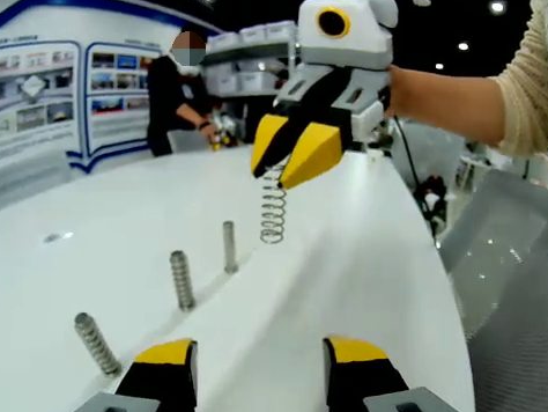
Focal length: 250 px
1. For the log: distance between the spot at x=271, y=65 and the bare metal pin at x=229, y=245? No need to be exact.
420 cm.
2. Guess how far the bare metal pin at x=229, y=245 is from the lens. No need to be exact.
25 cm.
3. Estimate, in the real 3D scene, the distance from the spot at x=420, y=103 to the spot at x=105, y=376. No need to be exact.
39 cm.
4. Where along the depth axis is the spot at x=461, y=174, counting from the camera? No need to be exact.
367 cm.
